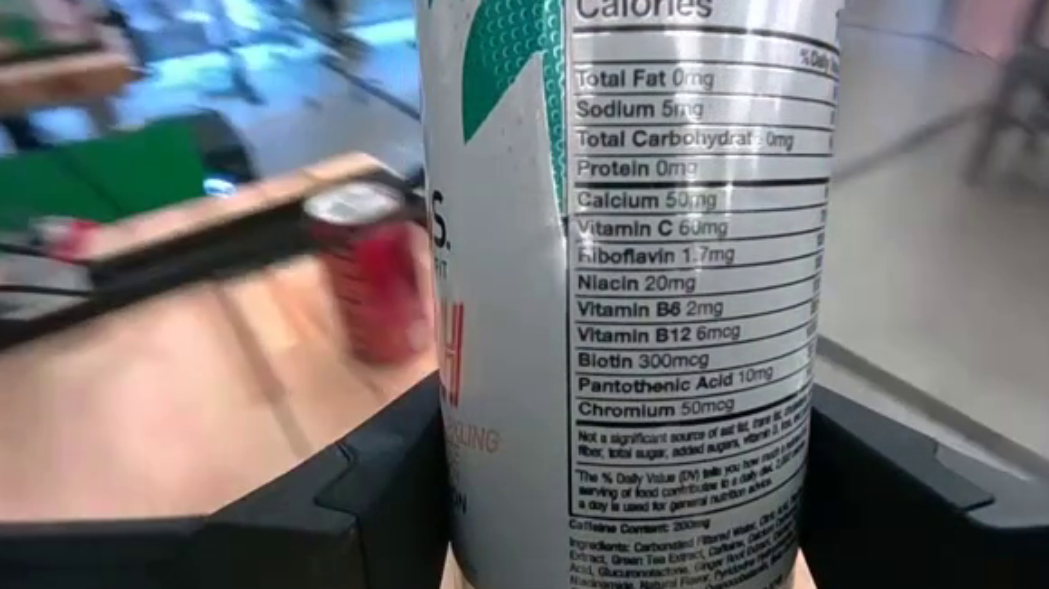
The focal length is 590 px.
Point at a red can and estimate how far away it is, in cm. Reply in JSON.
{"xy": [364, 235], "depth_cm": 37.1}
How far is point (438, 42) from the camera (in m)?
0.068
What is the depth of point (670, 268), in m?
0.065
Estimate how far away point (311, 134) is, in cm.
303.9
